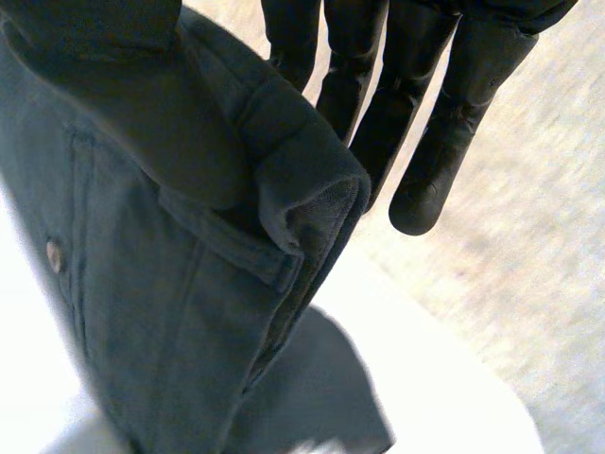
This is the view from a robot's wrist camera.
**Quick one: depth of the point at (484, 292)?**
648 millimeters

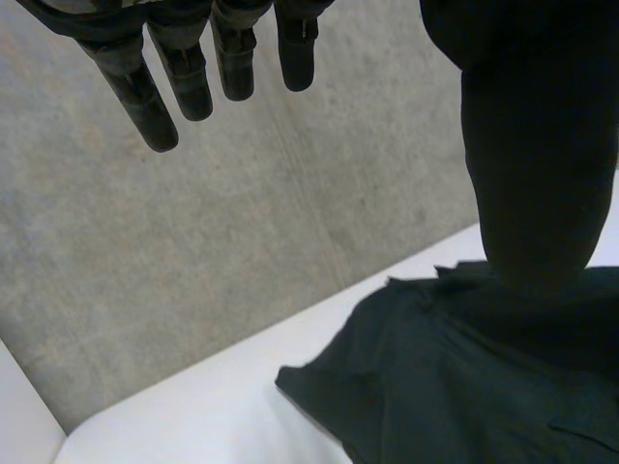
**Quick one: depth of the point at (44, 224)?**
613 millimeters

